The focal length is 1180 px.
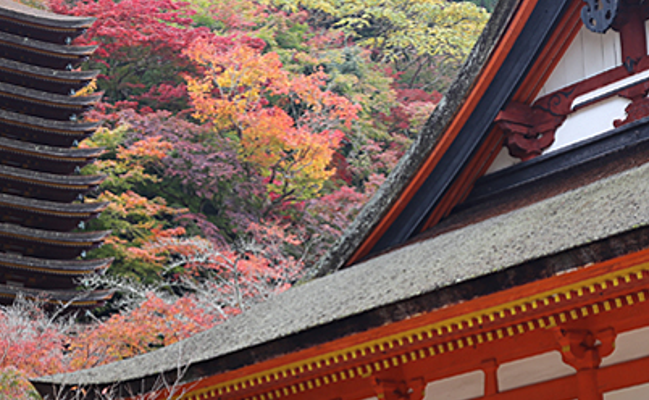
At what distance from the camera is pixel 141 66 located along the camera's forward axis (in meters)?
31.9

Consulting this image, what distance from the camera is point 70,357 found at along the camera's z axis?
18.2m

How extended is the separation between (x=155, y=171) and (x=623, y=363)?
2233 cm

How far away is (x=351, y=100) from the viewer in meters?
30.3

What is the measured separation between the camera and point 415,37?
112ft

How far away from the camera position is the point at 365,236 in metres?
11.6

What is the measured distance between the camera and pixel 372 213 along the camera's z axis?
11544 millimetres

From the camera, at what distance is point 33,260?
26.8m

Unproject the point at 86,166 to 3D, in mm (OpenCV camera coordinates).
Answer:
(-5767, -797, 29225)

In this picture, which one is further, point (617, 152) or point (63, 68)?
point (63, 68)

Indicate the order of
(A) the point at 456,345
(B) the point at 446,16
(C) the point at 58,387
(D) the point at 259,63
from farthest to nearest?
1. (B) the point at 446,16
2. (D) the point at 259,63
3. (C) the point at 58,387
4. (A) the point at 456,345

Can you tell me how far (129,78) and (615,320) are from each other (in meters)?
25.5

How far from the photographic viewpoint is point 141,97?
102 ft

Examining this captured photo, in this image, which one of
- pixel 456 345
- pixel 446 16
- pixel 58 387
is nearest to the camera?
pixel 456 345

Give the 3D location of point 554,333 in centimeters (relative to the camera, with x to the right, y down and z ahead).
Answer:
(164, 95, 831)

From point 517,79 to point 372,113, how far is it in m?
21.6

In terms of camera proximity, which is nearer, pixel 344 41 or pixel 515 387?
pixel 515 387

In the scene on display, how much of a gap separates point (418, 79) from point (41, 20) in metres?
11.5

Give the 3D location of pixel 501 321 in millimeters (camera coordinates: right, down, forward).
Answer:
(1201, 829, 7945)

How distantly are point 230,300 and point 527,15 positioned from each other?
12.4 metres

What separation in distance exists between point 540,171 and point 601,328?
2.58 metres

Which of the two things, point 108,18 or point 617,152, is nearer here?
point 617,152

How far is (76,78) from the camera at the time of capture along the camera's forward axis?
28.9 meters
